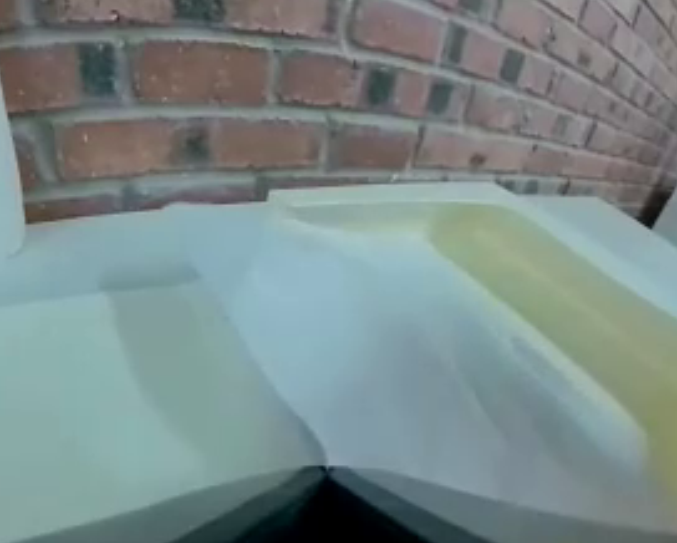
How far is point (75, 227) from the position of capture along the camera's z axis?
259mm

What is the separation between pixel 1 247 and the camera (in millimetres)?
207

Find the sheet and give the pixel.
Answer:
[411,369]

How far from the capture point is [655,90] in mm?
665

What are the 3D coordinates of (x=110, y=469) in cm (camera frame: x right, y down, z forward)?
(-9.1, 7.9, 12.5)

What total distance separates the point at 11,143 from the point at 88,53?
0.268ft

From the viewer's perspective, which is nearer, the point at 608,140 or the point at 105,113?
the point at 105,113

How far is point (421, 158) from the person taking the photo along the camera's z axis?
0.437 meters

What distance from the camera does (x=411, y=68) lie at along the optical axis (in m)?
0.358

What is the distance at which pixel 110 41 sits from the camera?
0.720 ft

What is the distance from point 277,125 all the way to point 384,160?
0.447 ft

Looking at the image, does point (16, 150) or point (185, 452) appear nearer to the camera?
point (185, 452)

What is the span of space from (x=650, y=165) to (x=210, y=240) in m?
1.214

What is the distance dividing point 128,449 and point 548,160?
689 mm

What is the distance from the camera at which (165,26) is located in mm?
233

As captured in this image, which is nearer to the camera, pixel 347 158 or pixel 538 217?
pixel 538 217

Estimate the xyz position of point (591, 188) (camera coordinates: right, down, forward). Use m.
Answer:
(0.562, -0.191, 0.741)

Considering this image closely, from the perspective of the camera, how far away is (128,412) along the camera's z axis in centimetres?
14.9
